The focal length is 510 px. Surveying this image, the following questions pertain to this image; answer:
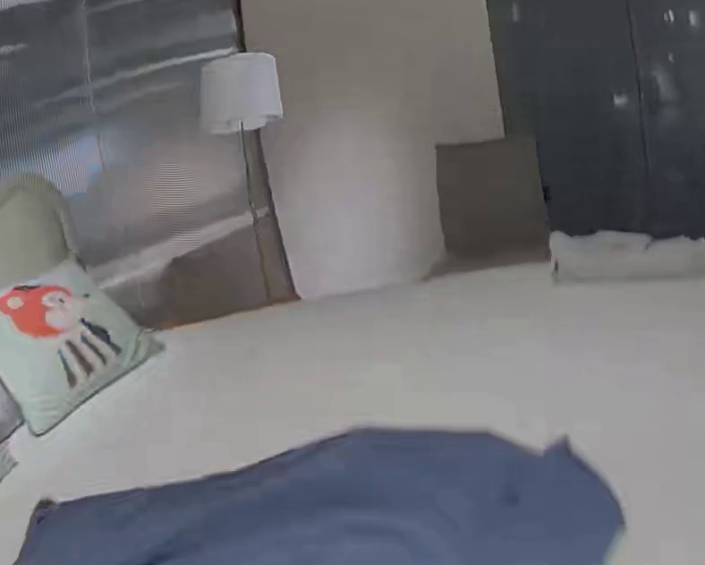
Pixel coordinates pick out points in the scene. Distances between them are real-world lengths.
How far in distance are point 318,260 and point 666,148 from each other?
1984 millimetres

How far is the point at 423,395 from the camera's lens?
1.895 feet

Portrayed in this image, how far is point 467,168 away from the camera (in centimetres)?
182.9

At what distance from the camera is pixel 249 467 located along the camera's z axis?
49.5 cm

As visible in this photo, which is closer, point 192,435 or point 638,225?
point 192,435

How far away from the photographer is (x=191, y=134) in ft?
8.158

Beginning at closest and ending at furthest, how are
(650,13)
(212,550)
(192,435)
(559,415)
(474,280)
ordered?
(212,550) < (559,415) < (192,435) < (474,280) < (650,13)

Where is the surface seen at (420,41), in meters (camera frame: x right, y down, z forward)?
(0.267, -1.280, 2.567)

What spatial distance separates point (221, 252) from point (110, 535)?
2.205 metres

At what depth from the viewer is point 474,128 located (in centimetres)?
257.5

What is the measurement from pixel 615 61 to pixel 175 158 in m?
2.166

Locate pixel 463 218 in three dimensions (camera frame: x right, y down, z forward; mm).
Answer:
(391, -237, 1825)

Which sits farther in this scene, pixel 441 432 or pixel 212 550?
pixel 441 432

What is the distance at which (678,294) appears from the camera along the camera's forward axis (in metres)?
0.684

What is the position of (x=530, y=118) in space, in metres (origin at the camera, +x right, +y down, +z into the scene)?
(0.847, -0.873, 2.470)

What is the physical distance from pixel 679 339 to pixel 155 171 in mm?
2228

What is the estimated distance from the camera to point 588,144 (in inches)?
94.24

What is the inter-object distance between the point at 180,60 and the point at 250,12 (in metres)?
0.671

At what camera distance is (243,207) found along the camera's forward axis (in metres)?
2.792

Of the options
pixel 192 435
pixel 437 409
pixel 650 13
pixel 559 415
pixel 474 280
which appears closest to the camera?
pixel 559 415

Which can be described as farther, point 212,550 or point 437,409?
point 437,409

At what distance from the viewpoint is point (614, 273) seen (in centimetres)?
82.2

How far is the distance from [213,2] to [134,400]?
8.360 ft
